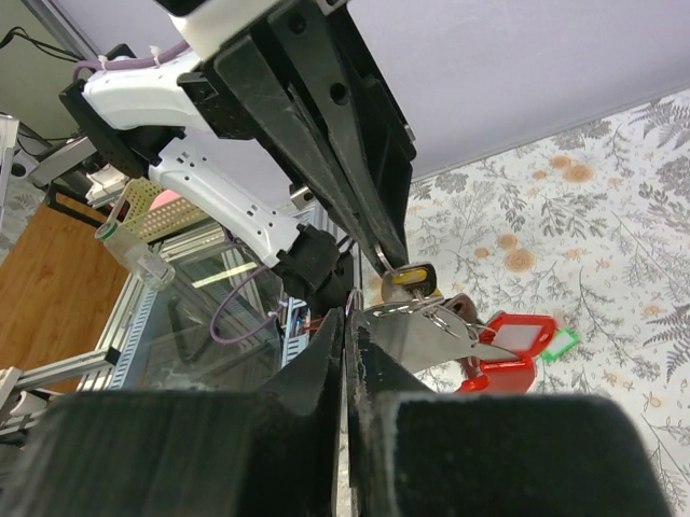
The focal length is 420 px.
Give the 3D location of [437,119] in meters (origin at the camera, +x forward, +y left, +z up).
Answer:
(0.764, -0.160, 0.262)

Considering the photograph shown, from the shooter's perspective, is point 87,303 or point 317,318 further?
point 87,303

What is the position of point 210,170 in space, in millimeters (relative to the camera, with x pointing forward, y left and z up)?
(526, 172, 116)

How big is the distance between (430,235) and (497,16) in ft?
1.149

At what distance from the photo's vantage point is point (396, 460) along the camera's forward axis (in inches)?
1.25

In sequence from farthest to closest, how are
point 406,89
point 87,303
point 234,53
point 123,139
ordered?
point 87,303 → point 406,89 → point 123,139 → point 234,53

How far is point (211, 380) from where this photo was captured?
2.225 feet

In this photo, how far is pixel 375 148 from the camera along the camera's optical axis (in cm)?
21.2

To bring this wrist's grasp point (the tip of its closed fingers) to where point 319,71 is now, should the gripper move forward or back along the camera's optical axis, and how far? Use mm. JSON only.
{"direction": "forward", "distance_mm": 32}

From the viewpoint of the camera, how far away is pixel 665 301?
1.538 ft

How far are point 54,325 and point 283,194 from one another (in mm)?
1499

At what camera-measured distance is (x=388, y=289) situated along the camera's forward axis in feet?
0.599

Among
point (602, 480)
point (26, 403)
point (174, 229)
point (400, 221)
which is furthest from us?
point (174, 229)

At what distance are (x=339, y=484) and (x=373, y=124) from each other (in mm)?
174

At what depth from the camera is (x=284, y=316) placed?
27.70 inches

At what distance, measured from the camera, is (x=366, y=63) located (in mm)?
212

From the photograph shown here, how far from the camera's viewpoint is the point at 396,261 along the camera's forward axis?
0.180m

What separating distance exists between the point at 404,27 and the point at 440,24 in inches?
2.17

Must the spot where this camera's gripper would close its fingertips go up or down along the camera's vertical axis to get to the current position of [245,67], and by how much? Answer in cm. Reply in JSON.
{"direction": "up", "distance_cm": 10.4}

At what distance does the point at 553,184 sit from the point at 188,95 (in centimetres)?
53.8

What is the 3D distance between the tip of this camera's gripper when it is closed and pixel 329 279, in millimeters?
461

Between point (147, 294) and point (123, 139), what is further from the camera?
point (147, 294)

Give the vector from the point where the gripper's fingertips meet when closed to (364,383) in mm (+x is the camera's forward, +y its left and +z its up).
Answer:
(-66, -4, -5)

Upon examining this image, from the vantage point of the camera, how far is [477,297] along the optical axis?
1.876 feet

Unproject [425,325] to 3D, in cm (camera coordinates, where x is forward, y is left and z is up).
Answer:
(16.2, -2.9, -2.4)

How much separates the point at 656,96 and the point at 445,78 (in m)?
0.343

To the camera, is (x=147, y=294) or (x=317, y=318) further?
(x=147, y=294)
